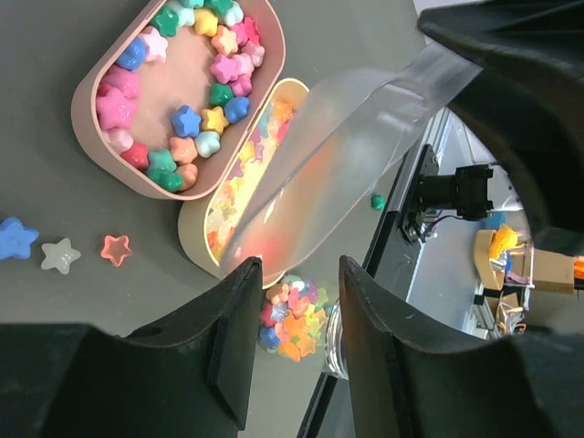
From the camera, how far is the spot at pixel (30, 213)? Approximately 208 millimetres.
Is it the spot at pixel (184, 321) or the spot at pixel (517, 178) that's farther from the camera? The spot at pixel (517, 178).
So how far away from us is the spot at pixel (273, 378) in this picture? Approximately 374 millimetres.
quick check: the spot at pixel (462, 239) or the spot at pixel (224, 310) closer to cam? The spot at pixel (224, 310).
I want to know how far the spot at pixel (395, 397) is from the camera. Approximately 59 millimetres.
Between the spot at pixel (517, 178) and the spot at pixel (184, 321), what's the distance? Approximately 158 millimetres.
